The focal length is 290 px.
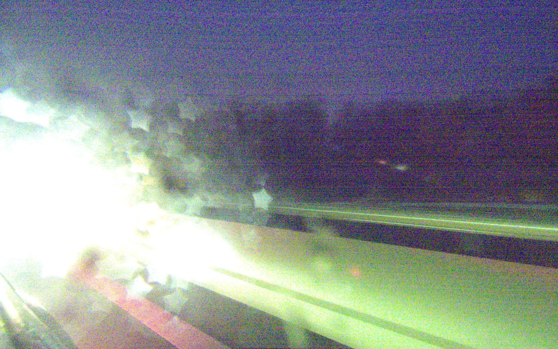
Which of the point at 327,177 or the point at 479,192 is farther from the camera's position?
the point at 327,177

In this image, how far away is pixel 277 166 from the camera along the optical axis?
154 ft

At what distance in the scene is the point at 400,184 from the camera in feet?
113

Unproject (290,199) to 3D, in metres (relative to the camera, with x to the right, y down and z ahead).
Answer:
(2.18, 3.53, 40.43)

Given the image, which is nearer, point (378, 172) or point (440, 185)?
point (440, 185)

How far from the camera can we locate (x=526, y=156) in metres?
33.7

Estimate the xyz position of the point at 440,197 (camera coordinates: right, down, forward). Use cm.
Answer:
(1582, 221, 2773)

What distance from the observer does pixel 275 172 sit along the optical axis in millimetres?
46558

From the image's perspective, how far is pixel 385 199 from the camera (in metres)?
29.8

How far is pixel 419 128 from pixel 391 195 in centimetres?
1139

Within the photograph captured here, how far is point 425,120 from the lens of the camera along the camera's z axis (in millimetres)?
34906

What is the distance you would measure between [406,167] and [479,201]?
12808 mm

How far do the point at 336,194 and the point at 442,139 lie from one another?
14.1 metres

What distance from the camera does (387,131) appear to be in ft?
133

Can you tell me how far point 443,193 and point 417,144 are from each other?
9.61 meters

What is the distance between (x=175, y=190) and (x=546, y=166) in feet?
187

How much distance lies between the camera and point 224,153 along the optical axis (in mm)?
74738

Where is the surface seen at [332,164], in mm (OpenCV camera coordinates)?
(7953, -1217, 39799)

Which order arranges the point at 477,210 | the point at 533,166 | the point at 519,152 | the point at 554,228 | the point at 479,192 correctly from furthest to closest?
1. the point at 519,152
2. the point at 533,166
3. the point at 479,192
4. the point at 477,210
5. the point at 554,228

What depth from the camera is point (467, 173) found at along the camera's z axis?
107ft

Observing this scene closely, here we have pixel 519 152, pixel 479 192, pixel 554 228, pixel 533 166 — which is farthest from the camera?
pixel 519 152

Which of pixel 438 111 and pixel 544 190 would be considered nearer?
pixel 544 190

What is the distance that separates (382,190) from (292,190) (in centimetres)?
1270
